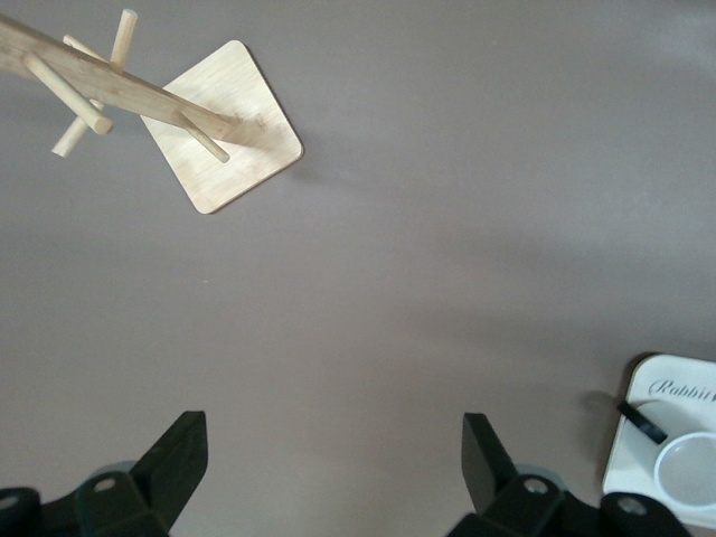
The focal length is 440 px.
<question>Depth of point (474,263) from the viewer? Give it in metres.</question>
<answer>0.550 metres.</answer>
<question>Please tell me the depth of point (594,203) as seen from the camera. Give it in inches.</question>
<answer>20.7 inches.</answer>
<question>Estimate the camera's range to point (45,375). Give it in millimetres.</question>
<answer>629 millimetres.</answer>
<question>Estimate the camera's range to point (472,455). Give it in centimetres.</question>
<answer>13.7 centimetres.</answer>
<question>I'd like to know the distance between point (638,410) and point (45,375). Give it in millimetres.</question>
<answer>803 millimetres.</answer>
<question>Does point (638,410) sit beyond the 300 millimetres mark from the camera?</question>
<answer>Yes.</answer>
